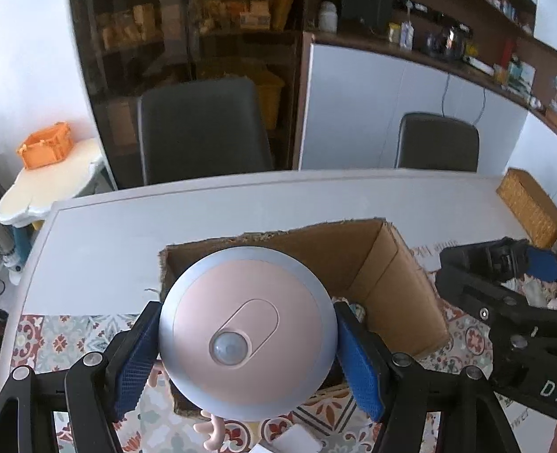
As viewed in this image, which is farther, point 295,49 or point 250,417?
point 295,49

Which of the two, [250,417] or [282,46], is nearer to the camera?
[250,417]

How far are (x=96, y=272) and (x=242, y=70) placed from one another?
3.113ft

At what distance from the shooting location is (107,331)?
309 mm

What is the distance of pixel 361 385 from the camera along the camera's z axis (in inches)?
2.90

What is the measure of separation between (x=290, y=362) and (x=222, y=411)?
3.1 cm

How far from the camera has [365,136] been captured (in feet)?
3.528

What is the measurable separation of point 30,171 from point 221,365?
1.602 meters

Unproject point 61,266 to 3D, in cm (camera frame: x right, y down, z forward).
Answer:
(-38.5, 7.0, 37.0)

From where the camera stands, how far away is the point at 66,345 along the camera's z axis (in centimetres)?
27.9

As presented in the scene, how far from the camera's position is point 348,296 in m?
0.378

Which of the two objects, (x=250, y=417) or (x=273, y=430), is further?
(x=273, y=430)

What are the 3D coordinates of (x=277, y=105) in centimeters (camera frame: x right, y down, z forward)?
(0.5, -53.1, 111.4)

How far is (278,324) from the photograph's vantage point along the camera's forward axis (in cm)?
8.6

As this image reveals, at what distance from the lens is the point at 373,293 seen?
1.072 ft

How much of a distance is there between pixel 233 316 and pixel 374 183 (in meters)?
0.576

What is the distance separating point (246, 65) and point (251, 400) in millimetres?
1142

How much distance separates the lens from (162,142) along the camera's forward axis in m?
0.748

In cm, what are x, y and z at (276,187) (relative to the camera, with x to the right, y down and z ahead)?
(-0.4, -7.9, 55.4)

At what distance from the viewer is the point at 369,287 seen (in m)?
0.333

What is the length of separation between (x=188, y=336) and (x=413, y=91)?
121.6cm

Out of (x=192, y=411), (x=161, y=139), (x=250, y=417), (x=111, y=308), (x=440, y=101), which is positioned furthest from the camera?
(x=440, y=101)

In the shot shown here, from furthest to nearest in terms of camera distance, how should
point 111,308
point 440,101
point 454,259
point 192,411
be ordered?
point 440,101, point 111,308, point 192,411, point 454,259
